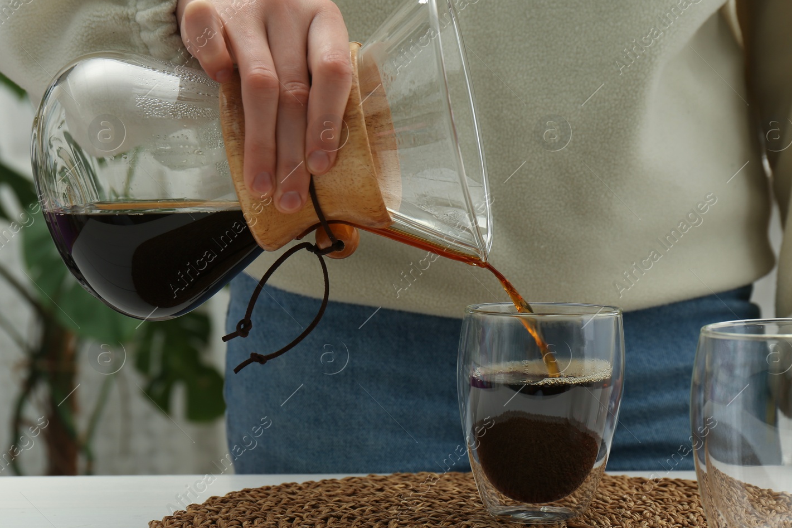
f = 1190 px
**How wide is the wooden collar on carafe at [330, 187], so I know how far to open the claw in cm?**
Approximately 8.5 cm.

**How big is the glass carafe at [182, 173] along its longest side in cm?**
Estimated 20.8 cm.

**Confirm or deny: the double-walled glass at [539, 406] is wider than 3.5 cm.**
Yep.

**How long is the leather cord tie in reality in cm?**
It measures roughly 9.0 cm.

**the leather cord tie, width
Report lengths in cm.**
That'd be about 3.6 cm.

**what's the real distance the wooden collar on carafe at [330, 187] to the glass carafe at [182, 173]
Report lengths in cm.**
About 7.1 cm, straight-line.

